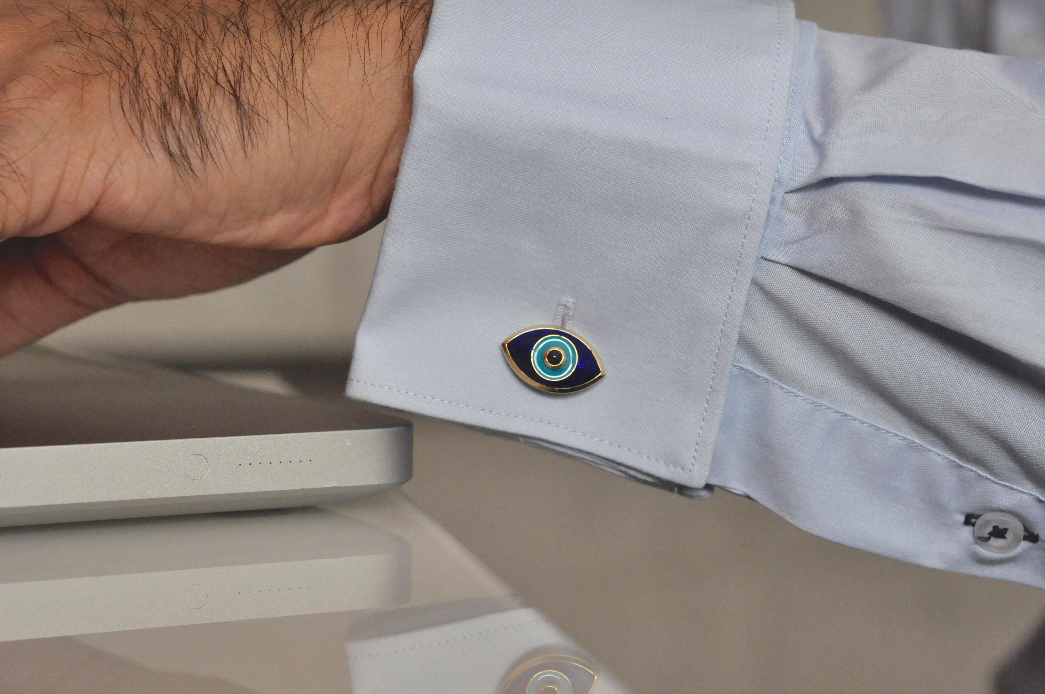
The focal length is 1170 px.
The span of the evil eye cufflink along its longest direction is 2.1 centimeters.
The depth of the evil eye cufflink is 22.8 centimeters.
